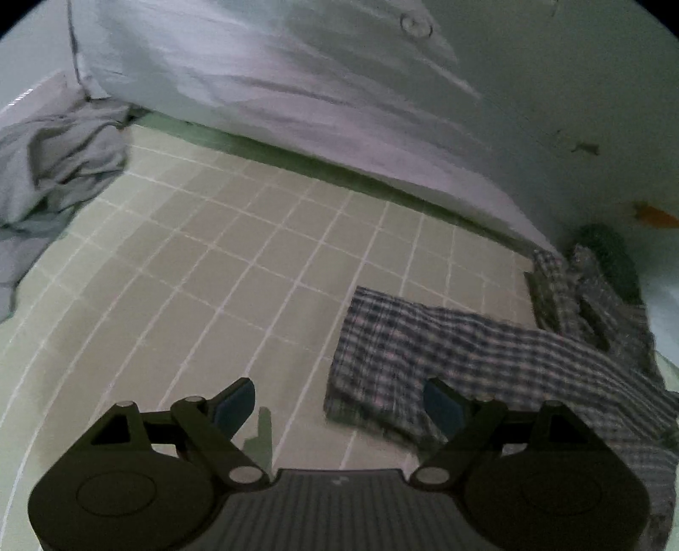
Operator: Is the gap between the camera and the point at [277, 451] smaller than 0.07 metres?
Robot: no
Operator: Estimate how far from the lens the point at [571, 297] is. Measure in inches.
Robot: about 9.4 inches
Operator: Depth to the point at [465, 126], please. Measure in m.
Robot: about 0.240 metres
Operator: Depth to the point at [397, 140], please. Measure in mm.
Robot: about 265 millimetres
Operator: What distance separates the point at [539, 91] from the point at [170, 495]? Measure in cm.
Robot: about 33.8 centimetres
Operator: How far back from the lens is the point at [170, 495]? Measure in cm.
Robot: about 4.8 centimetres
